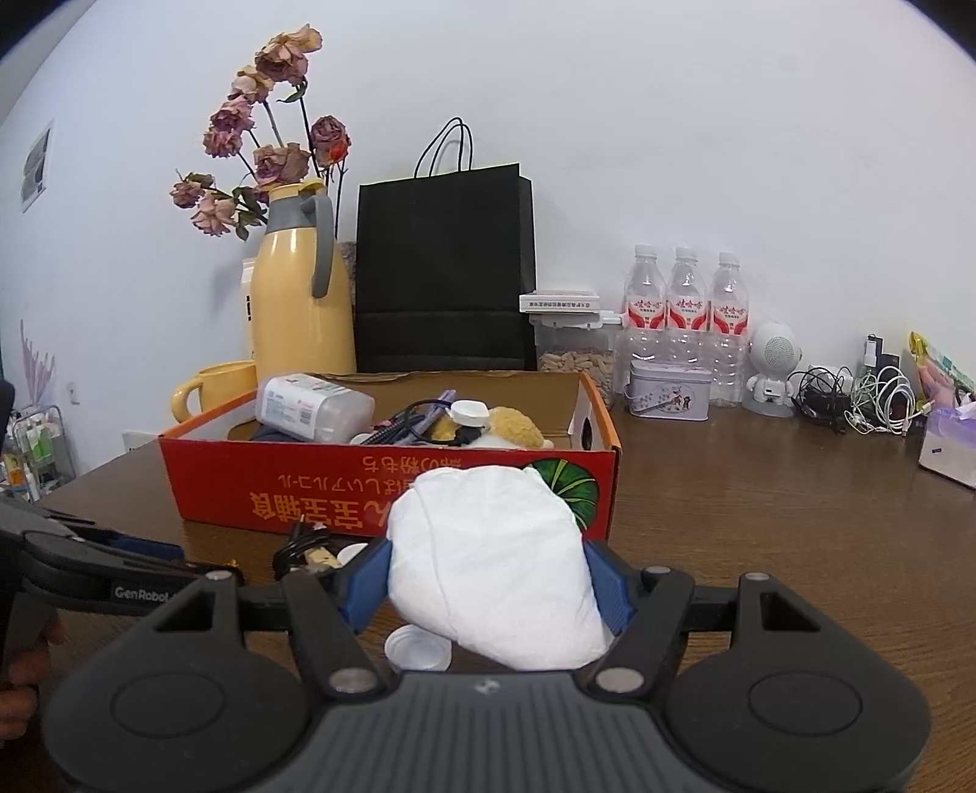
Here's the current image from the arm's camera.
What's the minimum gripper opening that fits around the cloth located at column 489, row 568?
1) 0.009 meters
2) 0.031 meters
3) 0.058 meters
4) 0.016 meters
3
